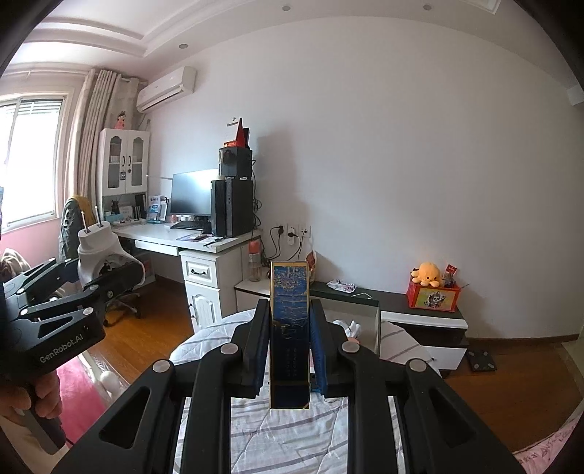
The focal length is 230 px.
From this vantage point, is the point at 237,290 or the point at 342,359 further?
the point at 237,290

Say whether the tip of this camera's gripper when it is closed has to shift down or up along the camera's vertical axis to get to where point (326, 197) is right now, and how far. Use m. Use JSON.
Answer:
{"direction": "up", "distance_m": 0.381}

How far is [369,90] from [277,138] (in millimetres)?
749

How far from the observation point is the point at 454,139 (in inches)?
40.71

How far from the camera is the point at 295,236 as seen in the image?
5.134ft

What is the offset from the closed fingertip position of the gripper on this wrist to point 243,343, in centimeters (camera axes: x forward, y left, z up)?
(-4.6, 1.9, -0.1)

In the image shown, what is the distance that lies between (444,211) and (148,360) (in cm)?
215.2

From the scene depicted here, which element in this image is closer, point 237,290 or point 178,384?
point 178,384

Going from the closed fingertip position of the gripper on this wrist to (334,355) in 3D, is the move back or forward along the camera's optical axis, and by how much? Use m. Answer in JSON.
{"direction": "back", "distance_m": 0.056}

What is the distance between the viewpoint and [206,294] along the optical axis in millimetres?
1288

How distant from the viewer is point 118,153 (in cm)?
163.5

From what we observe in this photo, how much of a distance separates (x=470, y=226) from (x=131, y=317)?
2.709 meters

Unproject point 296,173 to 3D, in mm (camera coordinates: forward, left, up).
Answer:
(1475, -66, 521)

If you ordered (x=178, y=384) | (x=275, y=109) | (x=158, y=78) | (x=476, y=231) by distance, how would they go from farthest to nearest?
(x=158, y=78) → (x=275, y=109) → (x=476, y=231) → (x=178, y=384)

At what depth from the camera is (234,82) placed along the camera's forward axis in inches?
58.38

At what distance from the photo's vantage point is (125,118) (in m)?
1.741

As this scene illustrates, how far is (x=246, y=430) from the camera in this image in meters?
0.252

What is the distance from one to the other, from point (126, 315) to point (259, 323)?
2.127 m

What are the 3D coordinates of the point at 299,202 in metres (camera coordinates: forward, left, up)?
(1.514, -0.081, 0.320)

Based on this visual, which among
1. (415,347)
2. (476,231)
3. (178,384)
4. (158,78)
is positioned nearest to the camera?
(178,384)

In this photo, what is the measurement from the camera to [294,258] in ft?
5.267

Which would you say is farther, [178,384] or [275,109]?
[275,109]

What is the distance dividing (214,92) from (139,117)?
47.79 inches

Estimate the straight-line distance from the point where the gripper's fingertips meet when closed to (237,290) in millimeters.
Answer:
1319

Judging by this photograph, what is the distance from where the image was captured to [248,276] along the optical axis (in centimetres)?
148.4

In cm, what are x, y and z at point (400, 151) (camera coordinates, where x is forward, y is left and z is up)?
(120.0, -71.8, 62.1)

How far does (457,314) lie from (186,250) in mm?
1712
